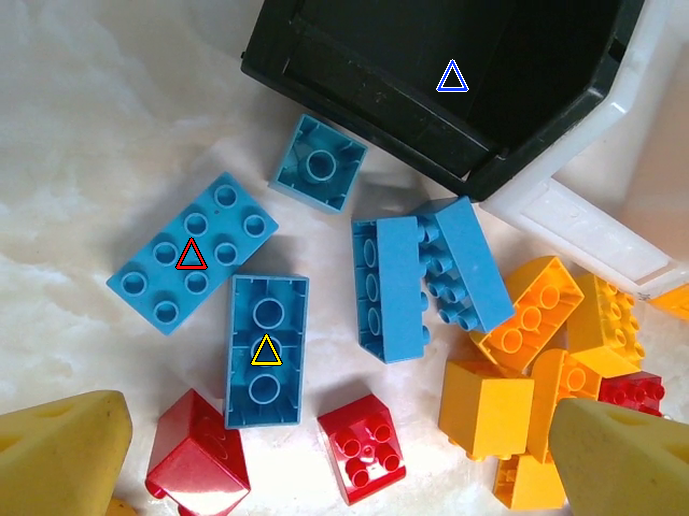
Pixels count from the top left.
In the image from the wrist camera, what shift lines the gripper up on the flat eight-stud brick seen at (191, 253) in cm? 5.9 left, then 0.1 up
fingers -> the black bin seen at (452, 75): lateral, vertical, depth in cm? 5.7 right, then 6.3 up, then 16.8 forward
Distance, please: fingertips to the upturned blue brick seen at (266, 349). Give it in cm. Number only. 9.3
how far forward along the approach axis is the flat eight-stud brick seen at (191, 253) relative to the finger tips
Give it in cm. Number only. 8.3
